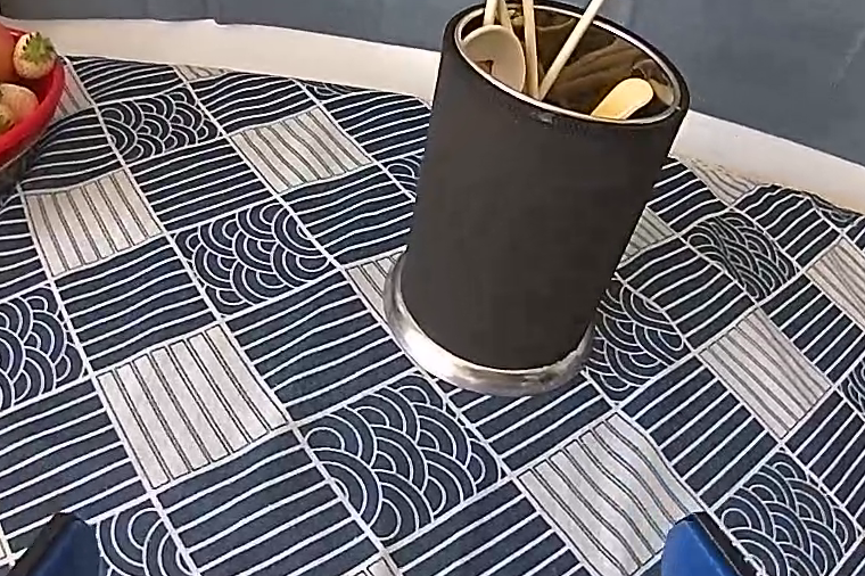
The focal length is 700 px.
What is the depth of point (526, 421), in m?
0.345
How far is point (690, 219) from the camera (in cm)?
46.0
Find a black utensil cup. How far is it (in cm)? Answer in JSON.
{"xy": [534, 196], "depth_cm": 26.6}
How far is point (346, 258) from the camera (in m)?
0.400
